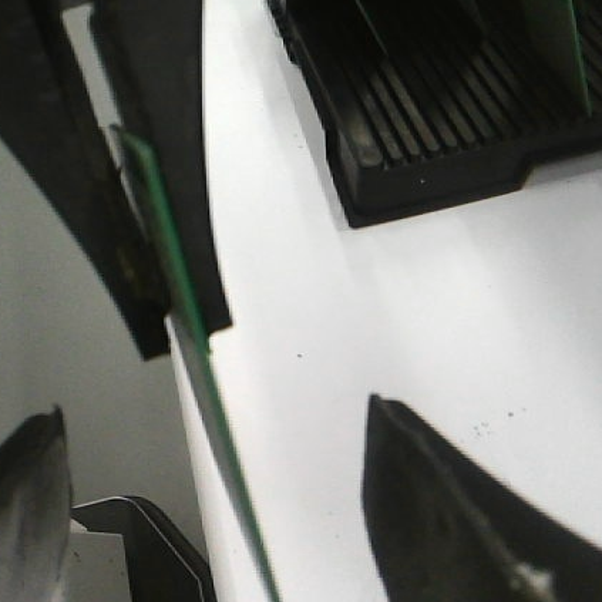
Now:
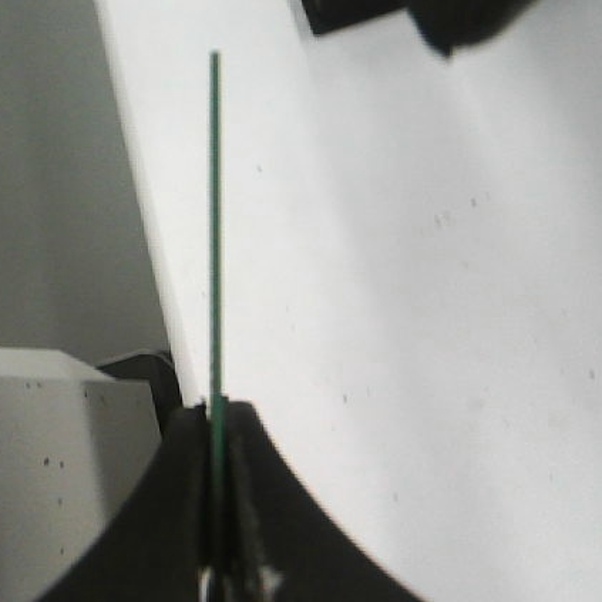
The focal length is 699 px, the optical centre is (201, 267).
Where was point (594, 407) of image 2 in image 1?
out of view
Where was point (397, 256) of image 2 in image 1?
hidden
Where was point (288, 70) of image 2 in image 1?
[326, 255]
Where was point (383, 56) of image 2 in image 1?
[416, 251]
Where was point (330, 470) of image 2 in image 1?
out of view
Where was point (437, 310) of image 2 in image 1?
hidden
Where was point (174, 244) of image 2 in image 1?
hidden
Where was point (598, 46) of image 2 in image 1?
out of view
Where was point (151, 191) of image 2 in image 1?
hidden
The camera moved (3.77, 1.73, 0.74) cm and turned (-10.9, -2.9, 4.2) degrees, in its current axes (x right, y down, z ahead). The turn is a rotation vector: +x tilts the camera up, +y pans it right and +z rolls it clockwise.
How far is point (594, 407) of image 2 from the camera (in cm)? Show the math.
Same point in image 1: out of view, so can't triangulate
Depth: about 25.9 cm
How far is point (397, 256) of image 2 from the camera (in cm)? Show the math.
Same point in image 1: hidden, so can't triangulate
Depth: about 29.8 cm
